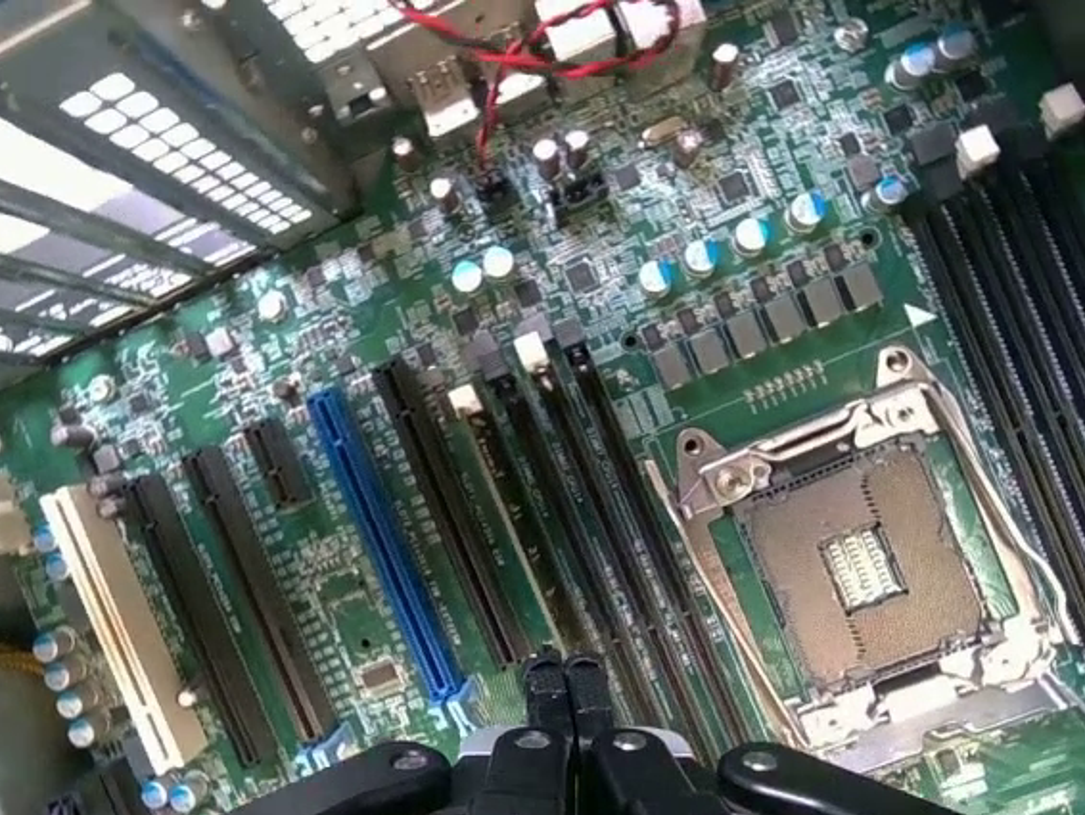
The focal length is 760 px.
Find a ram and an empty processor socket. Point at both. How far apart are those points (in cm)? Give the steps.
Ram: at (522, 549), depth: about 20.2 cm
Empty processor socket: at (852, 566), depth: about 19.9 cm
Difference across the image: about 8.8 cm
Depth difference = 20.2 - 19.9 = 0.3 cm
Straight-line distance = sqrt(difference across the image^2 + depth difference^2) = sqrt(8.8^2 + 0.3^2) = 8.8 cm
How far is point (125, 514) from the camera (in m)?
0.217
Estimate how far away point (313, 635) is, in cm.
22.0
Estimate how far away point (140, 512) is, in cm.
21.3
